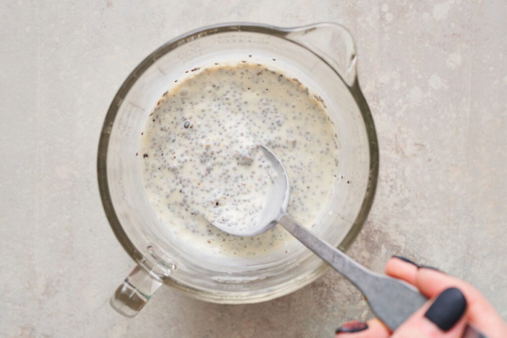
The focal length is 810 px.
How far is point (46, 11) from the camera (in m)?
0.52
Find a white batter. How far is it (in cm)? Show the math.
Location: (232, 159)
Opposite edges: (148, 195), (326, 114)
Size in the image = sqrt((326 - 148)**2 + (195 - 114)**2) = 196 px
True size ~ 11.5 cm
Depth = focal length * true size / size in the image = 810 * 11.5 / 196 = 47.5 cm
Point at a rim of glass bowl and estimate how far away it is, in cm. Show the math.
Location: (129, 85)
Opposite edges: (101, 135), (375, 184)
Size in the image = sqrt((375 - 101)**2 + (184 - 135)**2) = 278 px
True size ~ 15.3 cm
Depth = focal length * true size / size in the image = 810 * 15.3 / 278 = 44.6 cm
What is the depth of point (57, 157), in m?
0.52
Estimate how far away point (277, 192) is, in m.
0.46
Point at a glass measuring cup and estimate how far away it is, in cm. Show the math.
Location: (142, 222)
Opposite edges: (115, 307), (346, 31)
Size in the image = sqrt((346 - 115)**2 + (307 - 31)**2) = 360 px
True size ~ 20.4 cm
Depth = focal length * true size / size in the image = 810 * 20.4 / 360 = 45.9 cm
